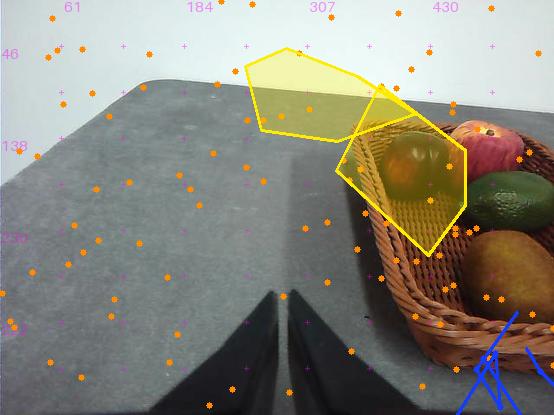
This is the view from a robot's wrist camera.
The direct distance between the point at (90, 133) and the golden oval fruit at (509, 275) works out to 460 mm.
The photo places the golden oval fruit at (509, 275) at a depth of 238 mm.
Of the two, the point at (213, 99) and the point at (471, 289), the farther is the point at (213, 99).
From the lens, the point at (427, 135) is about 370 mm away.
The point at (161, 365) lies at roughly 222 mm from the camera.
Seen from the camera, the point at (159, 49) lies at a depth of 669 mm.
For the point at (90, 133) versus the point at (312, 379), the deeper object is the point at (90, 133).
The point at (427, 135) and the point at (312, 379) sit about 332 mm from each other.
